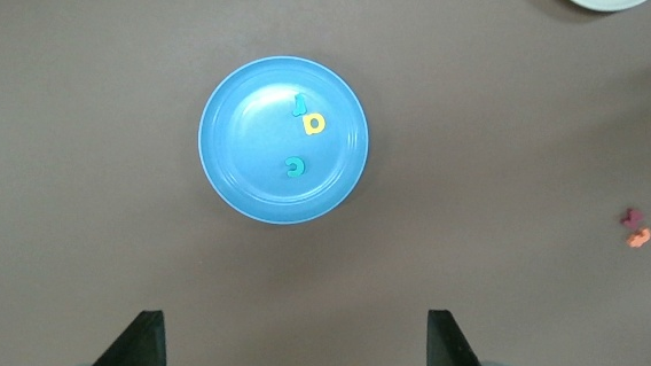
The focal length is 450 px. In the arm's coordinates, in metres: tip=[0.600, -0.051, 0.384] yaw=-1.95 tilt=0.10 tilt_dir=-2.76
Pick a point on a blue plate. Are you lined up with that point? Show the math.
Blue plate: pixel (282, 138)
Where the gripper would land: (294, 152)
Offset right in the image ~ -0.014 m
Offset up in the image ~ 0.018 m
Image right, in the arm's axes = (cos(yaw), sin(yaw)) = (cos(-1.95), sin(-1.95)) = (-0.370, -0.929)
Image up, in the arm's axes = (-sin(yaw), cos(yaw)) = (0.929, -0.370)
Move = offset right * image right + offset up * image up = -0.014 * (-0.370, -0.929) + 0.018 * (0.929, -0.370) = (0.022, 0.006) m
Target = tip + move = (0.600, -0.051) + (0.022, 0.006) = (0.622, -0.045) m
Length of the move = sqrt(0.022**2 + 0.006**2) = 0.023 m
Lined up (within 0.02 m)? 0.023 >= 0.02, so no
